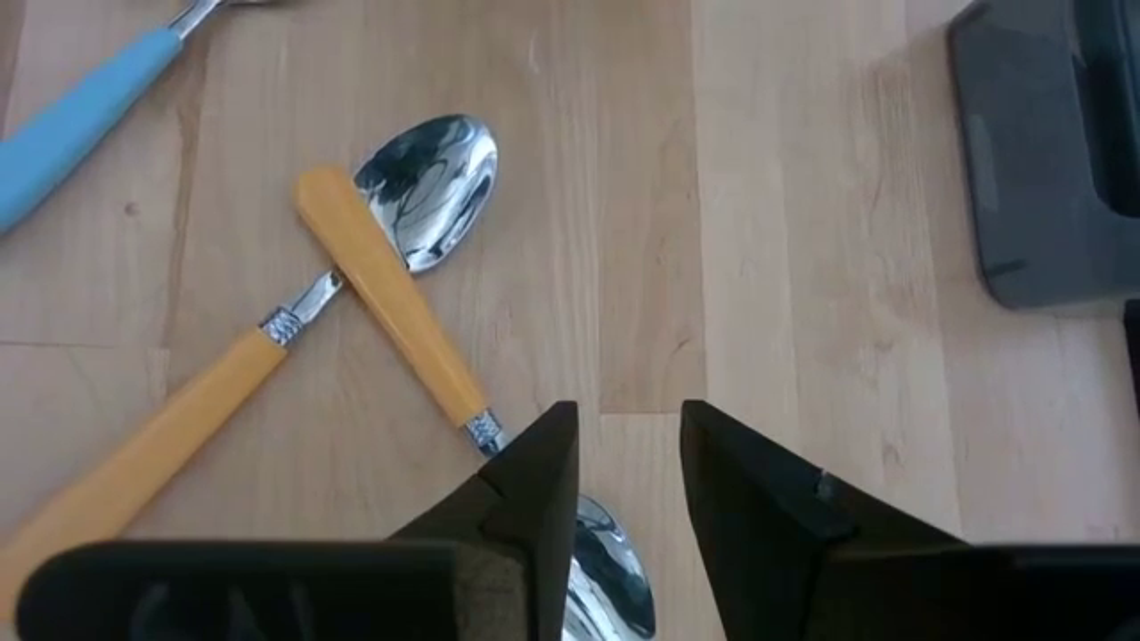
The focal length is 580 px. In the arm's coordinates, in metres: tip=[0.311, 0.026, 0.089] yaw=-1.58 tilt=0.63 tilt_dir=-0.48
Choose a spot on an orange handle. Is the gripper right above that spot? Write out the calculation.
Orange handle: at (89, 513)
Spot straight below the gripper: (514, 427)
Error right in the image ≈ -0.119 m
Error up in the image ≈ -0.024 m
Image right, in the arm's axes = (cos(yaw), sin(yaw)) = (cos(-1.58), sin(-1.58)) = (-0.009, -1.000)
Image up, in the arm's axes = (-sin(yaw), cos(yaw)) = (1.000, -0.009)
Move = error right · image right + error up · image up = -0.119 · (-0.009, -1.000) + (-0.024) · (1.000, -0.009) = (-0.023, 0.119) m
Target = tip + move = (0.311, 0.026) + (-0.023, 0.119) = (0.288, 0.145) m
Distance to move = √((-0.023)² + 0.119²) = 0.121 m
Lined up (within 0.02 m)? 0.121 ≥ 0.02, so no
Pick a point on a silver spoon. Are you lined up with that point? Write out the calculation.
Silver spoon: at (611, 615)
Spot straight below the gripper: (514, 427)
Error right in the image ≈ 0.028 m
Error up in the image ≈ -0.058 m
Image right, in the arm's axes = (cos(yaw), sin(yaw)) = (cos(-1.58), sin(-1.58)) = (-0.009, -1.000)
Image up, in the arm's axes = (-sin(yaw), cos(yaw)) = (1.000, -0.009)
Move = error right · image right + error up · image up = 0.028 · (-0.009, -1.000) + (-0.058) · (1.000, -0.009) = (-0.058, -0.027) m
Target = tip + move = (0.311, 0.026) + (-0.058, -0.027) = (0.253, -0.001) m
Distance to move = √((-0.058)² + (-0.027)²) = 0.064 m
Lined up (within 0.02 m)? 0.064 ≥ 0.02, so no
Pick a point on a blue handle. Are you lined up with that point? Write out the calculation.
Blue handle: at (61, 134)
Spot straight below the gripper: (514, 427)
Error right in the image ≈ -0.137 m
Error up in the image ≈ 0.081 m
Image right, in the arm's axes = (cos(yaw), sin(yaw)) = (cos(-1.58), sin(-1.58)) = (-0.009, -1.000)
Image up, in the arm's axes = (-sin(yaw), cos(yaw)) = (1.000, -0.009)
Move = error right · image right + error up · image up = -0.137 · (-0.009, -1.000) + 0.081 · (1.000, -0.009) = (0.082, 0.136) m
Target = tip + move = (0.311, 0.026) + (0.082, 0.136) = (0.393, 0.162) m
Distance to move = √(0.082² + 0.136²) = 0.159 m
Lined up (within 0.02 m)? 0.159 ≥ 0.02, so no
